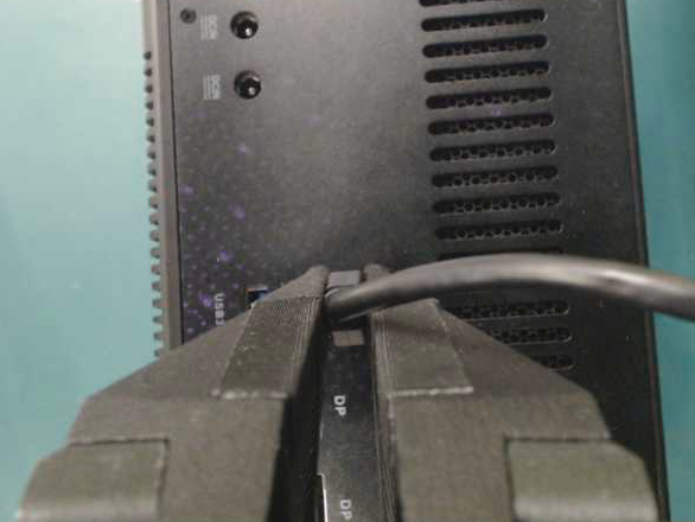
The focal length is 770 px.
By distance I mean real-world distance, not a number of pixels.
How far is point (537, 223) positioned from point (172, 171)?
0.087 meters

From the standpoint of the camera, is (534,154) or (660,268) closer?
(534,154)

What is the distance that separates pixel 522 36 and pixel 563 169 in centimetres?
3.3

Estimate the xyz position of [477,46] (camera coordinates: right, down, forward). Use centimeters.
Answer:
(3.1, -5.1, 18.4)

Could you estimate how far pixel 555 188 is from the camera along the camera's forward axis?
0.177 metres

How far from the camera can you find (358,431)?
177 millimetres

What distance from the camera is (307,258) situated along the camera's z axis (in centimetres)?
17.9

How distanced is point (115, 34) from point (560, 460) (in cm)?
34.5

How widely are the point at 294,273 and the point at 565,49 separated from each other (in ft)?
0.268

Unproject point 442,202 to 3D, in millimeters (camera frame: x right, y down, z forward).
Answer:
(22, -14, 180)

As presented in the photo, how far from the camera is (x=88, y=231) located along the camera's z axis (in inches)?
14.42

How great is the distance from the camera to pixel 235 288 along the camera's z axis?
0.593 feet

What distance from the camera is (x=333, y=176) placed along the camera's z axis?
0.595 ft

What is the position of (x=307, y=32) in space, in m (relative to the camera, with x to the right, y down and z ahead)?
(-0.009, -0.054, 0.185)

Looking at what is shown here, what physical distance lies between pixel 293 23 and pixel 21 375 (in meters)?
0.255

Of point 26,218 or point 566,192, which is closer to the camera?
point 566,192

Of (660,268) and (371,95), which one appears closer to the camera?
(371,95)

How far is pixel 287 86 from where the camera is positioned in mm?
184

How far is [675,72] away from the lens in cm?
35.3

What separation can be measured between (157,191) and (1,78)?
23.5cm

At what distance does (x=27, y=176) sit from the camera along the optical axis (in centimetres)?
37.0
